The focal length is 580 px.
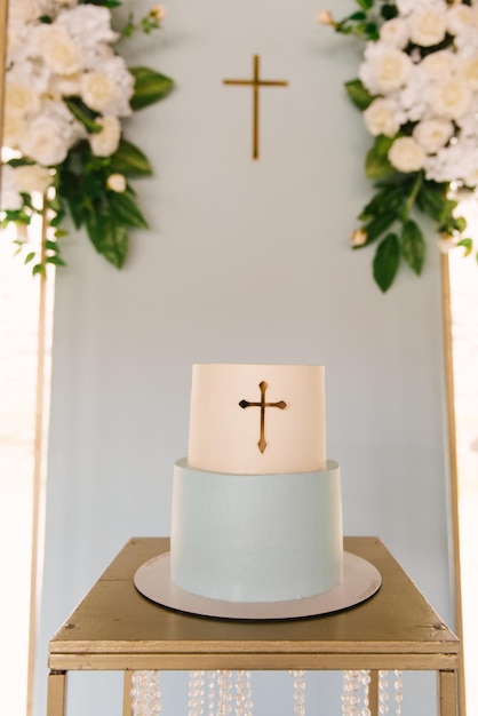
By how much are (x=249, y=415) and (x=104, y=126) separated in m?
0.83

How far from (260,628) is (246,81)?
3.87 ft

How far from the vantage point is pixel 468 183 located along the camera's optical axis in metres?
1.27

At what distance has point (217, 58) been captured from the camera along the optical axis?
53.6 inches

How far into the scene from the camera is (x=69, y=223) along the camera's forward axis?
1321mm

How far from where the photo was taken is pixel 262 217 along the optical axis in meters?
1.34

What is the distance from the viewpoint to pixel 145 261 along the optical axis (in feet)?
4.35

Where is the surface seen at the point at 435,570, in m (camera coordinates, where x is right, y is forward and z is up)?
(0.43, 1.27, -0.47)

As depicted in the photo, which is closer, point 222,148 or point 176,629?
point 176,629

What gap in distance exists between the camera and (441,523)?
1286mm

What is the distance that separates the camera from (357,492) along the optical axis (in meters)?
1.29

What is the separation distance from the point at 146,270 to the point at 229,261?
0.62ft

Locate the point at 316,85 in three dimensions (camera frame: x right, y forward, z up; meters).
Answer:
(0.18, 1.37, 0.64)

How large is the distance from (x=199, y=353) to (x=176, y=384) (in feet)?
0.28

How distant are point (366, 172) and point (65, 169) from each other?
0.68 meters

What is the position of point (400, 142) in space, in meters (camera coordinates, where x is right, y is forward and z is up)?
(0.35, 1.25, 0.46)

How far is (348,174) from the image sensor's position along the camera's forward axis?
135cm

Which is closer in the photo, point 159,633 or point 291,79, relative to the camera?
point 159,633

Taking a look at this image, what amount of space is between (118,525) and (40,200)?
0.75m

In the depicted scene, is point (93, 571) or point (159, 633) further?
point (93, 571)

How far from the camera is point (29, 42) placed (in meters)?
1.19
